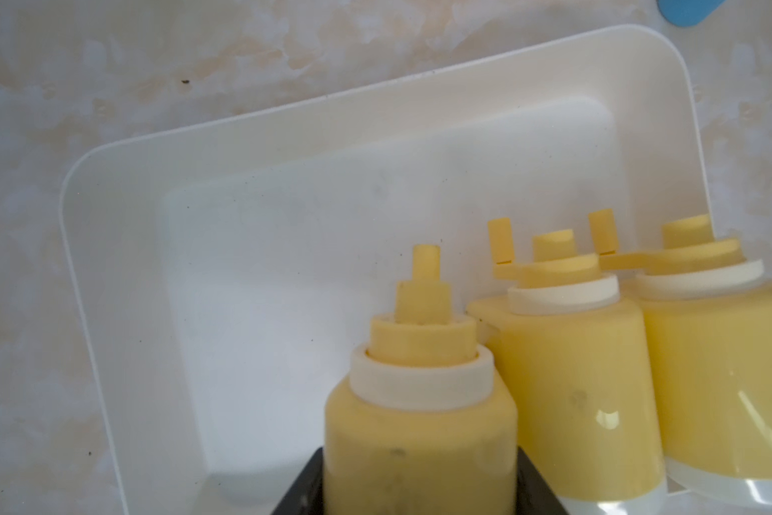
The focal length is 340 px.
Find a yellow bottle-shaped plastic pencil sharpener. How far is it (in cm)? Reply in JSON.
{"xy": [416, 425], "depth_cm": 6.8}
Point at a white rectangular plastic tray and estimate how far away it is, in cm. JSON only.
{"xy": [117, 255], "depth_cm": 16.0}
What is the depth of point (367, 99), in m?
0.14
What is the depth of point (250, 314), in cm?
18.2
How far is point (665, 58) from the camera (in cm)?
14.1
